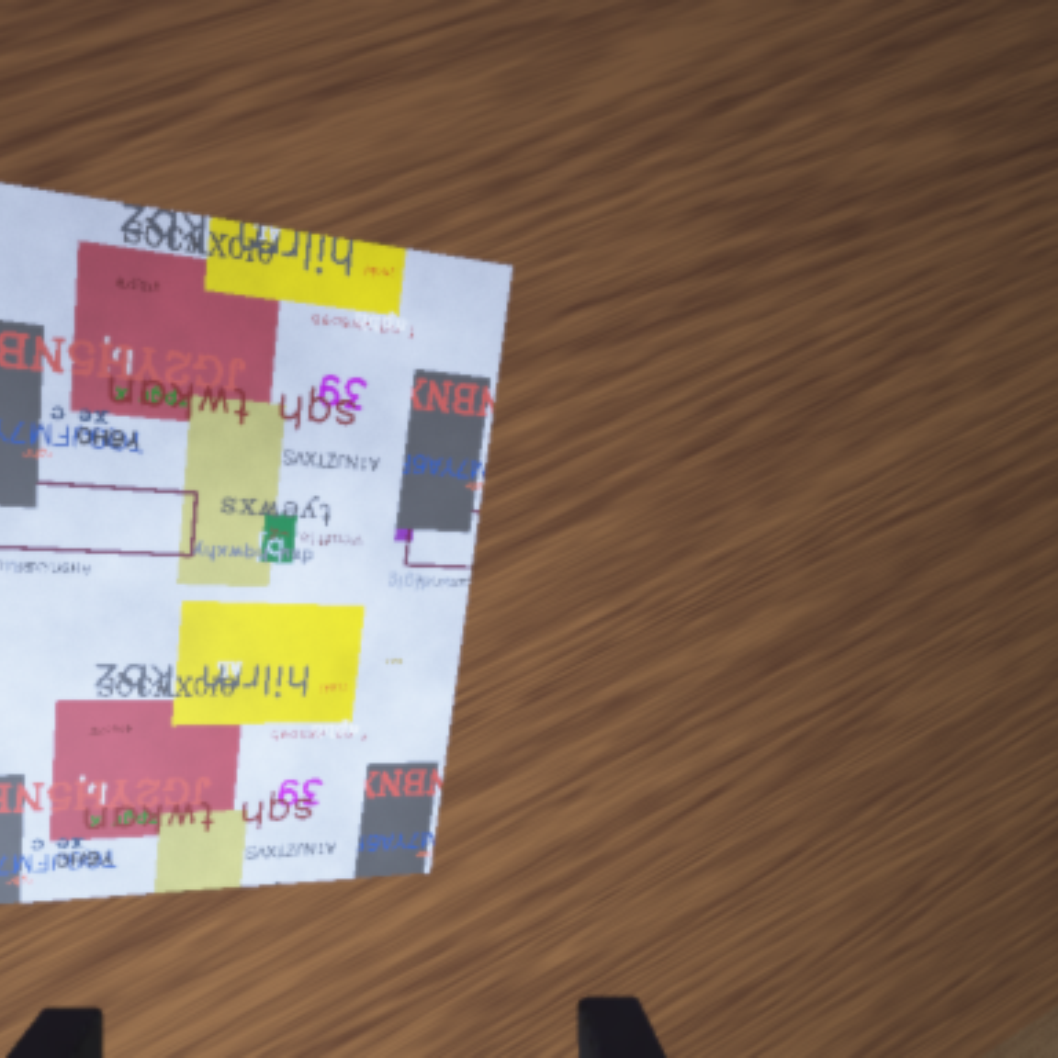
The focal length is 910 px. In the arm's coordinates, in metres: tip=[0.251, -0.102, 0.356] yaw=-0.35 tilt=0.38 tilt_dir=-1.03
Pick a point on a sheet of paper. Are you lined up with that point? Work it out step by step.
Sheet of paper: at (219, 549)
Going straight down, the gripper lands at: (181, 524)
Gap right in the picture ≈ 0.015 m
Gap up in the picture ≈ -0.013 m
Picture right, in the arm's axes = (cos(yaw), sin(yaw)) = (cos(-0.35), sin(-0.35)) = (0.939, -0.343)
Picture up, in the arm's axes = (-sin(yaw), cos(yaw)) = (0.343, 0.939)
Move = gap right · picture right + gap up · picture up = 0.015 · (0.939, -0.343) + (-0.013) · (0.343, 0.939) = (0.010, -0.017) m
Target = tip + move = (0.251, -0.102) + (0.010, -0.017) = (0.261, -0.119) m
Length of the move = √(0.010² + (-0.017)²) = 0.01972 m
Lined up (within 0.02 m)? 0.01972 < 0.02, so yes
